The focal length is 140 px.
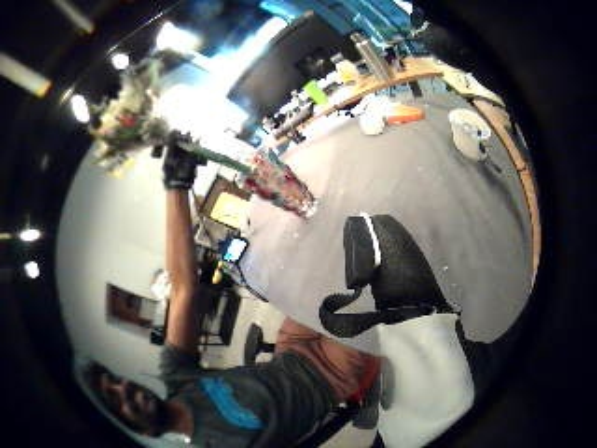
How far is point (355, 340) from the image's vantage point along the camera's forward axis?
0.222 meters

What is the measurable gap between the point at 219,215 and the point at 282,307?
10.782 ft

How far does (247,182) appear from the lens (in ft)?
1.062

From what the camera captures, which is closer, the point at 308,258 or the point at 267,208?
the point at 308,258

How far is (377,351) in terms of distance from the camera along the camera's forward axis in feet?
0.595

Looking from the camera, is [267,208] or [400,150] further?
[267,208]

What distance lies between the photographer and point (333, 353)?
36.5 cm

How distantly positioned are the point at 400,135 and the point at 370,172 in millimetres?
181

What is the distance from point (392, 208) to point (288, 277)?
33.8cm

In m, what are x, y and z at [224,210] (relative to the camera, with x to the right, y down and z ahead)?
(-1.490, -0.558, 3.166)

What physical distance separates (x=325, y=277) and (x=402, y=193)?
10.69 inches

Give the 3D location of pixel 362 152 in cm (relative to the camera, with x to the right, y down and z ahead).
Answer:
(24.9, -27.4, 40.8)

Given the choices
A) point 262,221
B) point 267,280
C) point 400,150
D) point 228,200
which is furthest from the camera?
point 228,200

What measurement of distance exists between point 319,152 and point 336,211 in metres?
0.382

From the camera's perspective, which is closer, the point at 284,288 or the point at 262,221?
the point at 284,288

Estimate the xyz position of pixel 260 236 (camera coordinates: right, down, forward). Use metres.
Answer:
(-0.133, 0.011, 0.666)

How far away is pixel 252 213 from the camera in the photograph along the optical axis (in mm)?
857

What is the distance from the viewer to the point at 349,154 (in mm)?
452

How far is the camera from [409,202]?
9.88 inches

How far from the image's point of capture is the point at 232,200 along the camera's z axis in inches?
123.83

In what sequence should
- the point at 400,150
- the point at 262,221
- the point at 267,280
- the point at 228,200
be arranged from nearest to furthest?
the point at 400,150 → the point at 267,280 → the point at 262,221 → the point at 228,200

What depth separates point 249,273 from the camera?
603mm

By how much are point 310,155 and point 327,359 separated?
2.780 feet
